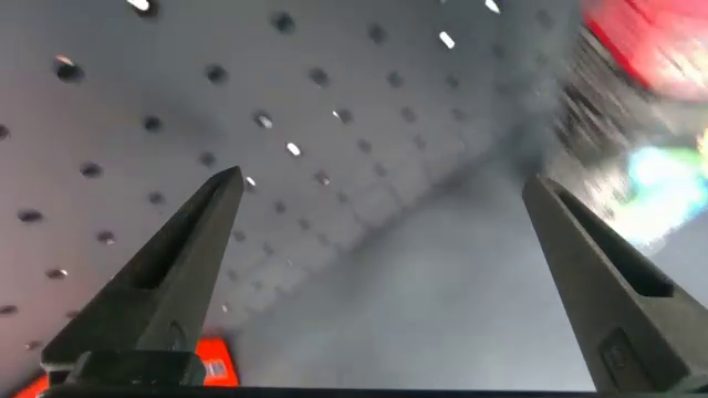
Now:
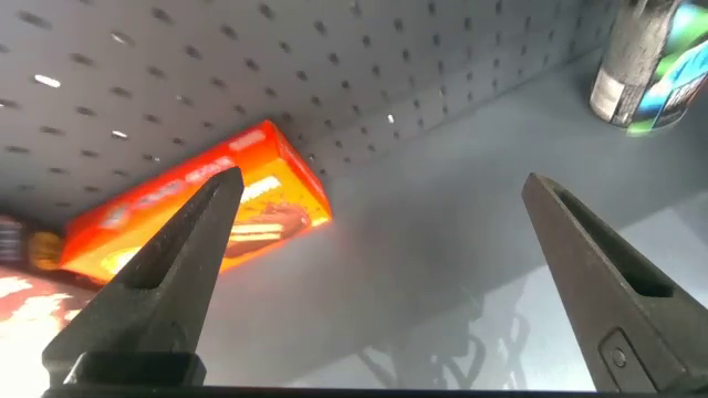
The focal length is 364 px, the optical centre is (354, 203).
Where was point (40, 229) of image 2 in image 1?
out of view
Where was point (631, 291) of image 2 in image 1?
on the gripper
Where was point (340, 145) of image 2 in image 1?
[230, 304]
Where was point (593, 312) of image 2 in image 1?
on the gripper
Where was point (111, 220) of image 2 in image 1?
out of view
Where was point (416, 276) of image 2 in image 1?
out of view
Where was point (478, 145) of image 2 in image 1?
[418, 270]
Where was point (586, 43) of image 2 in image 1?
[548, 104]
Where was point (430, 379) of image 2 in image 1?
out of view
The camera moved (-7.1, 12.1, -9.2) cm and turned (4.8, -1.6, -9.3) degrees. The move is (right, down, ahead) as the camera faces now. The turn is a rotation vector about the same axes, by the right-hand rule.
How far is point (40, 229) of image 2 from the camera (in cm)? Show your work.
In image 1: out of view, so can't triangulate
Estimated depth: about 26.3 cm
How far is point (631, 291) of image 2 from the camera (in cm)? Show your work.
In image 1: it moves with the camera, so can't triangulate
Estimated depth: about 7.8 cm
